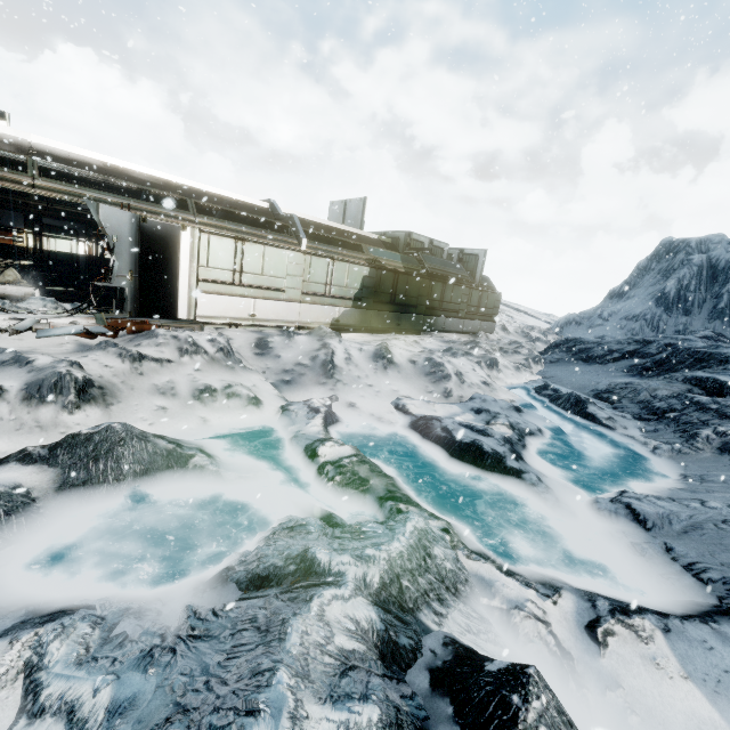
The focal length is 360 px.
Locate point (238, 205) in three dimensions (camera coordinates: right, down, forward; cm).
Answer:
(-470, -594, 1362)

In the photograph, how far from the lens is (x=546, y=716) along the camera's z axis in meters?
2.12

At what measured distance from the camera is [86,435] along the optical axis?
15.6ft

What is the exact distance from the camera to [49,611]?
2.83 m

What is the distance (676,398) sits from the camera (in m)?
11.2

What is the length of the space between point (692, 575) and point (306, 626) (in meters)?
4.69

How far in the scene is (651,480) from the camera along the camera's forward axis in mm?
7285

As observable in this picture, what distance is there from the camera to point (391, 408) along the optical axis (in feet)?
29.4

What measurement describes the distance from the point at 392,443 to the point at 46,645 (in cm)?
573

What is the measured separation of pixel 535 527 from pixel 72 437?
6403mm

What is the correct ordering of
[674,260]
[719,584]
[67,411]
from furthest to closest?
1. [674,260]
2. [67,411]
3. [719,584]

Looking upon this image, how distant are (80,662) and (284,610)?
53.0 inches

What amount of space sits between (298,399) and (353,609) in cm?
587

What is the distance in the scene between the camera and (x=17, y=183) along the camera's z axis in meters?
8.31

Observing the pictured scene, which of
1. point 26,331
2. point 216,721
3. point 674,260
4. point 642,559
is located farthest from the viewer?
point 674,260

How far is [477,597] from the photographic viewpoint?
366cm

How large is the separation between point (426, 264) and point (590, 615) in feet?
50.6

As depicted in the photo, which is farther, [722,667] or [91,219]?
[91,219]

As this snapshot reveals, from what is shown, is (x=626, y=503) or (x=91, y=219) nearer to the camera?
(x=626, y=503)

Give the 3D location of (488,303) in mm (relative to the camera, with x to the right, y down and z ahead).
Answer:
(7454, -3676, 21984)

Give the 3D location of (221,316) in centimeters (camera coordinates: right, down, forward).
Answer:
(-457, -155, 1166)

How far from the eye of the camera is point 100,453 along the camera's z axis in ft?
15.1

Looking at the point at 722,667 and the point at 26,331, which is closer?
the point at 722,667
